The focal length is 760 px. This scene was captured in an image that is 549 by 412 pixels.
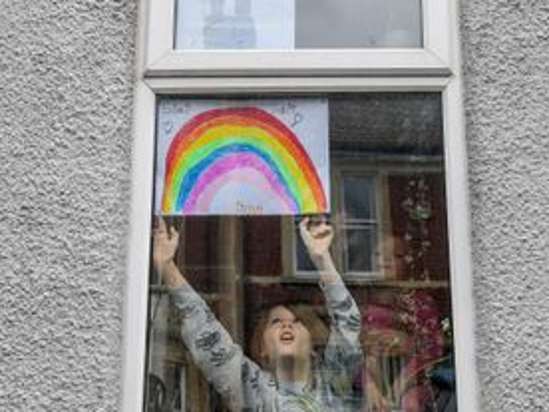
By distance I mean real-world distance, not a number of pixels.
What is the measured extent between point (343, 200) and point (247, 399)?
0.70 meters

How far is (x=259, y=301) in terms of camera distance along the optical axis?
2438mm

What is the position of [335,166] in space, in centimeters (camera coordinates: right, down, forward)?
(20, -13, 248)

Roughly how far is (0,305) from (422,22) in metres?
1.59

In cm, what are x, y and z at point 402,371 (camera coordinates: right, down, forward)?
(40, 52, 235)

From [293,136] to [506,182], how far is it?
694 mm

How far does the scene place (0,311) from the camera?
7.36 ft

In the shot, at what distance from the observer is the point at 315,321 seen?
95.7 inches

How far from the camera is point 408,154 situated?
244cm

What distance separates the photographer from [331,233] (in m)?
2.46

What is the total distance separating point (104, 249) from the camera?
2277mm

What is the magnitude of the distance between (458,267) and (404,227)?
0.22 m

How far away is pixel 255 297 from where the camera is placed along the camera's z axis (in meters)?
2.44

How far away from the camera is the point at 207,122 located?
252 cm

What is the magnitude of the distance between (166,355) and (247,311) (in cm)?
29

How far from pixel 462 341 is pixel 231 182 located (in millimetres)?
884

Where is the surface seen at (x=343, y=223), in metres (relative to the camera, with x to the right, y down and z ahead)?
(0.22, 0.06, 2.47)

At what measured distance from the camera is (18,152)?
2357mm
